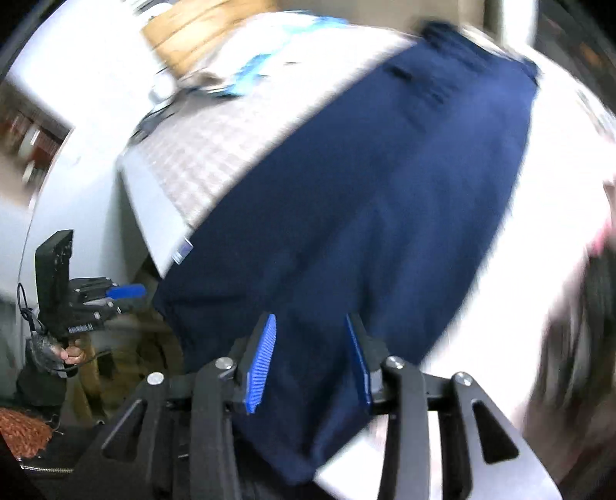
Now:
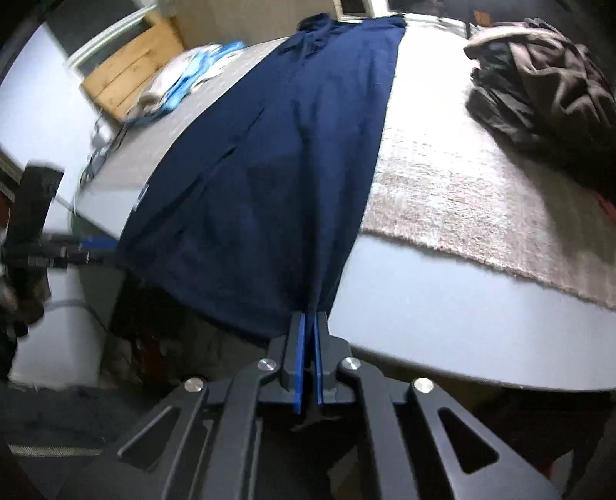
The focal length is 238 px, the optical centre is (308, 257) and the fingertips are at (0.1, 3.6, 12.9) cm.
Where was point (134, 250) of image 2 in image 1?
[175, 315]
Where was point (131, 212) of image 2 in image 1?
[172, 261]
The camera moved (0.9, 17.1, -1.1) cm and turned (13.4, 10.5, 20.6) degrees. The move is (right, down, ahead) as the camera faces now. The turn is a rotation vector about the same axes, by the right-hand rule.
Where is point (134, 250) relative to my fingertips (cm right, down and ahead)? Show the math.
In image 1: (175, 315)
Lens distortion: too large to triangulate
Estimated depth ≈ 19.1 cm
Right of the camera ≈ -17.3 cm
Down from the camera ≈ -0.7 cm
Offset = (right, down, depth) - fingertips = (-17.3, -0.7, 19.1) - (0.1, 3.6, 12.9) = (-17.4, -4.3, 6.2) cm
Would closing now pinch that exact spot? no
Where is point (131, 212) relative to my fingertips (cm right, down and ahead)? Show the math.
In image 1: (172, 261)
Lens distortion: too large to triangulate
Estimated depth ≈ 22.4 cm
Right of the camera ≈ -21.3 cm
Down from the camera ≈ -5.4 cm
Offset = (right, down, depth) - fingertips = (-21.3, -5.4, 22.4) - (0.1, 3.6, 12.9) = (-21.4, -9.0, 9.5) cm
Would closing now pinch that exact spot? no
